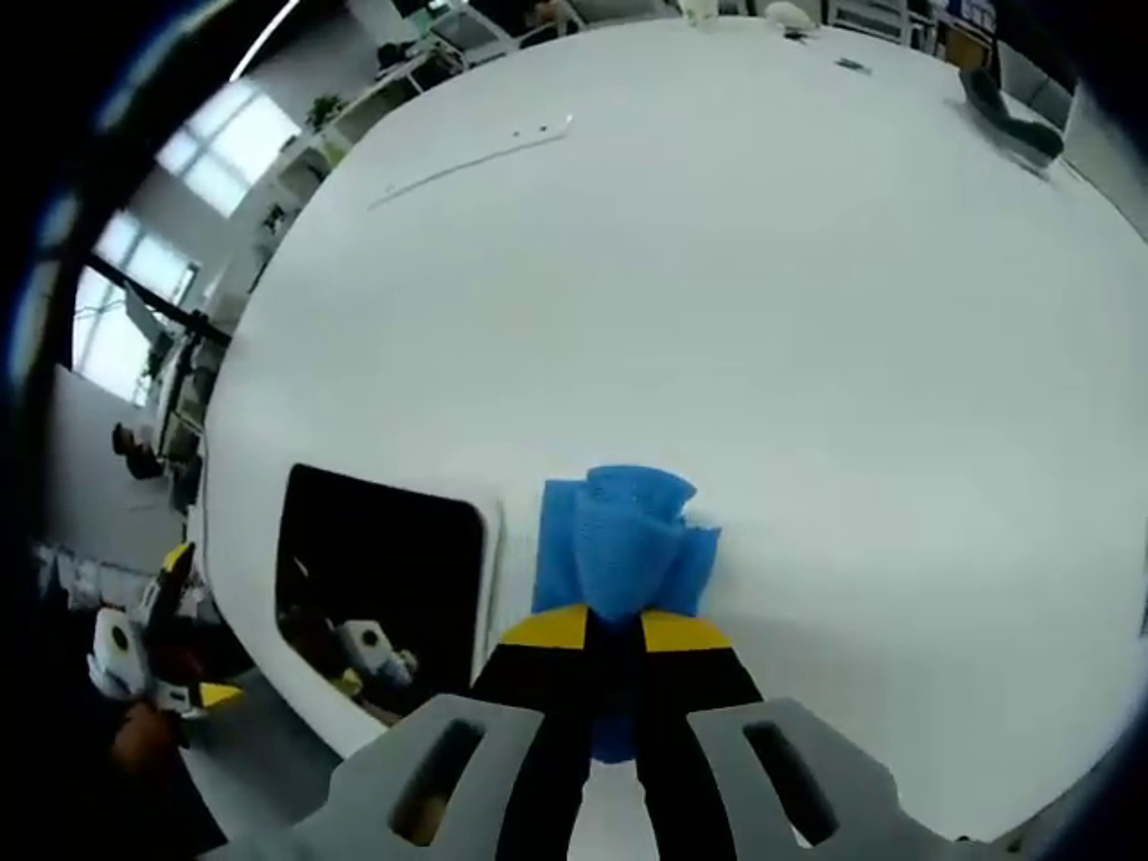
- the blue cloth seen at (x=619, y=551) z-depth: 103 mm
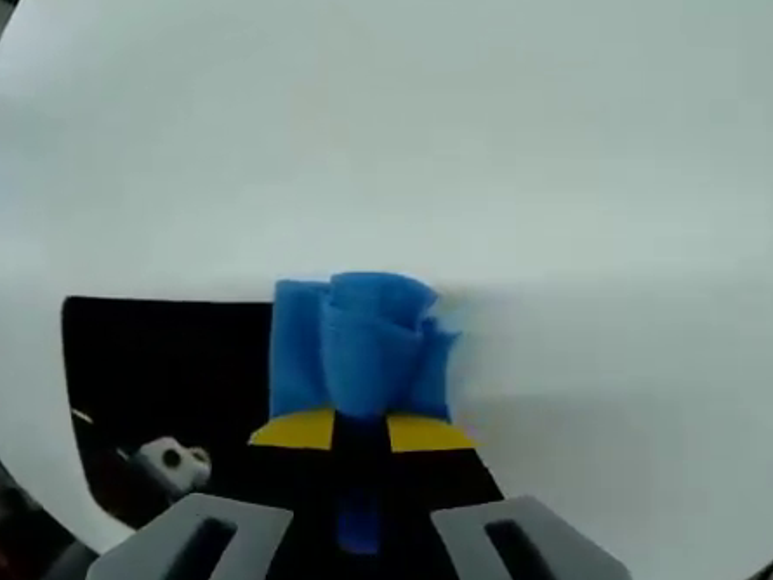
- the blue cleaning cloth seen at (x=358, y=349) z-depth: 100 mm
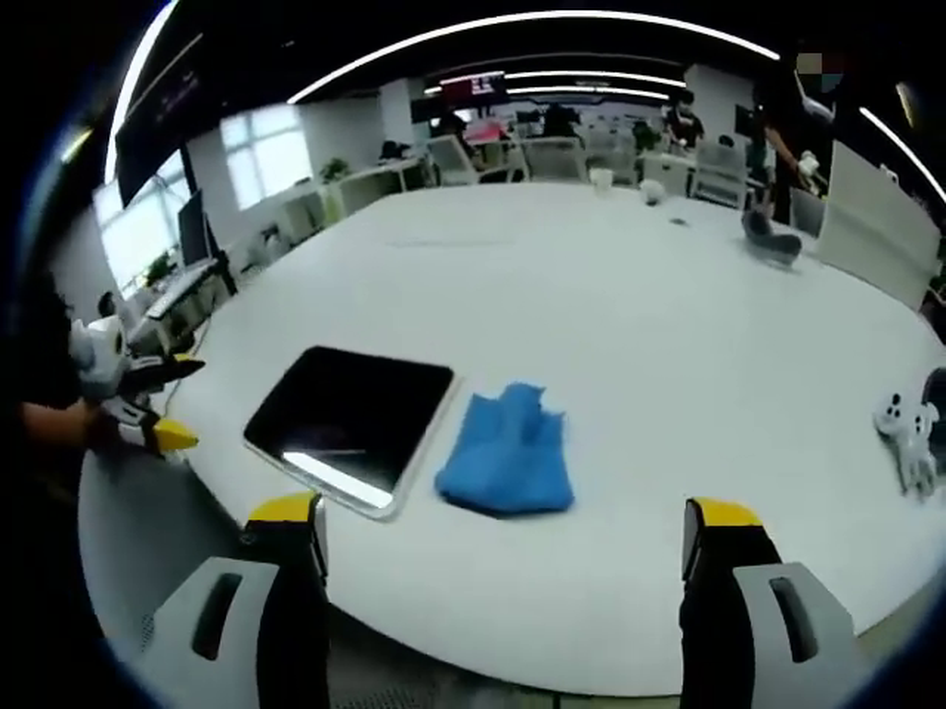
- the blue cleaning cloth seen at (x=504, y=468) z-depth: 207 mm
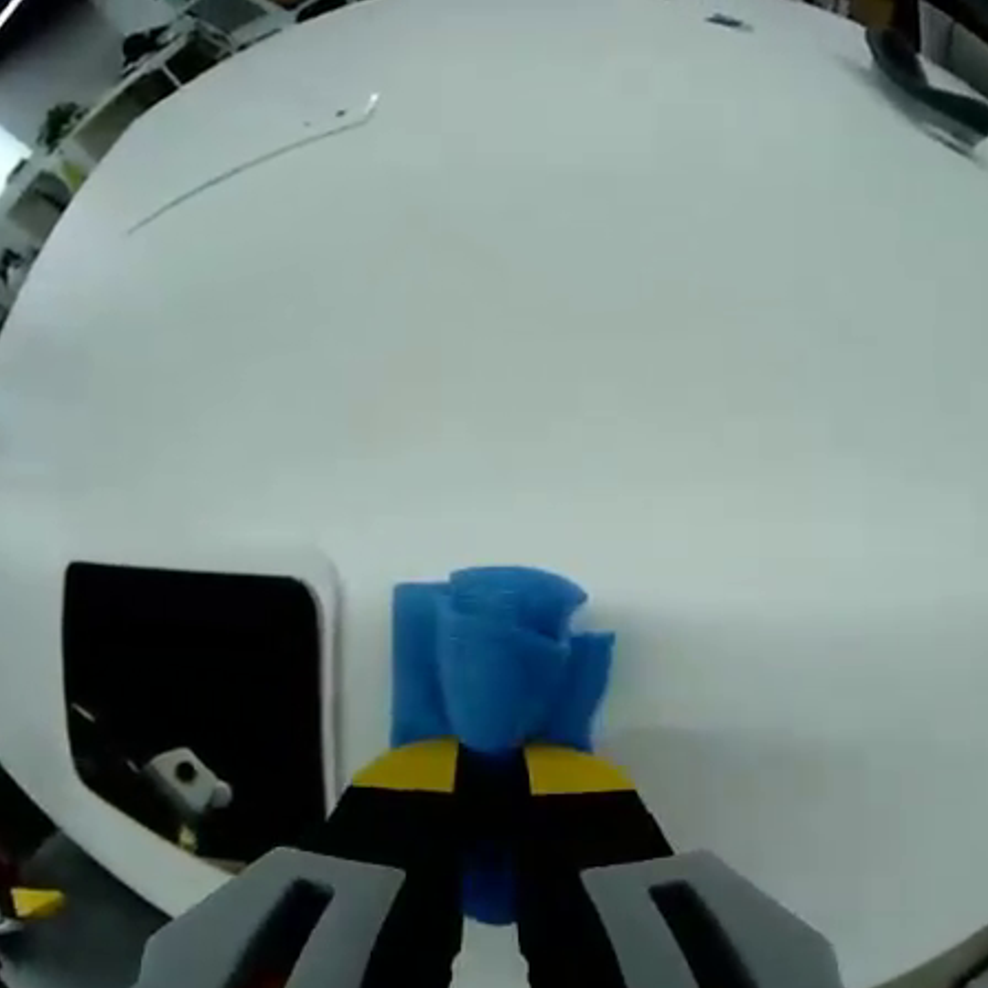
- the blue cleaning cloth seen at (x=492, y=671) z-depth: 101 mm
